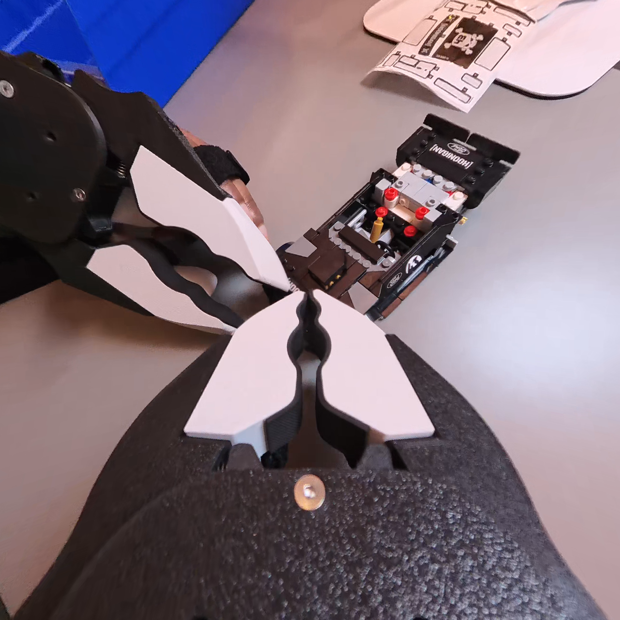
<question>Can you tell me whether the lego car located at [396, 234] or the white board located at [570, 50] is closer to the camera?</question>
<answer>The lego car</answer>
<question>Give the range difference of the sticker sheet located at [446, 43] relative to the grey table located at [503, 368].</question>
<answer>3.0 inches</answer>
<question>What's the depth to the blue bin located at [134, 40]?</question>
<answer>9.5 inches</answer>
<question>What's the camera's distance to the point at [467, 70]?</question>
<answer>8.3 inches</answer>
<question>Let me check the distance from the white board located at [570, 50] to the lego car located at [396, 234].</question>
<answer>8.8 inches</answer>
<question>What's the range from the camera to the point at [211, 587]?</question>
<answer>1.5 inches</answer>
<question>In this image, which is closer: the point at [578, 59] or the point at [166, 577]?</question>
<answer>The point at [166, 577]</answer>
